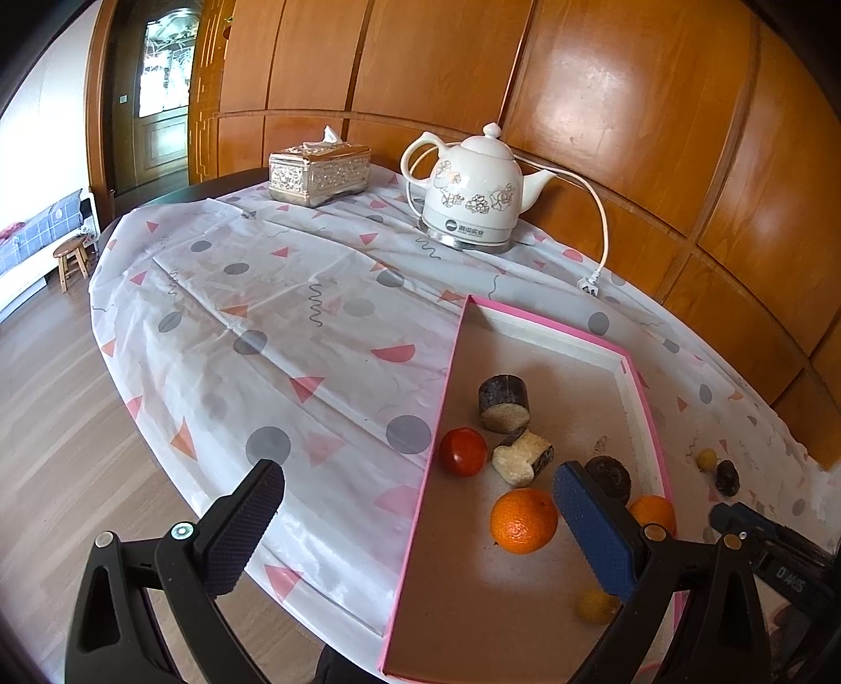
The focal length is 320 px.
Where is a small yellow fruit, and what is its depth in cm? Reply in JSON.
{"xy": [597, 606], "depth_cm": 12.3}
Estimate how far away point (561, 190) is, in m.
0.453
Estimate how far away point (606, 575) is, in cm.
6.2
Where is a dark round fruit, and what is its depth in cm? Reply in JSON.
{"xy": [608, 473], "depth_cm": 18.5}
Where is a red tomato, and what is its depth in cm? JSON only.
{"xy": [462, 450], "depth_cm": 18.3}
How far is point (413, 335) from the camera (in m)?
0.287
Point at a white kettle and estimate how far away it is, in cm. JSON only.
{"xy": [477, 188], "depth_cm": 38.6}
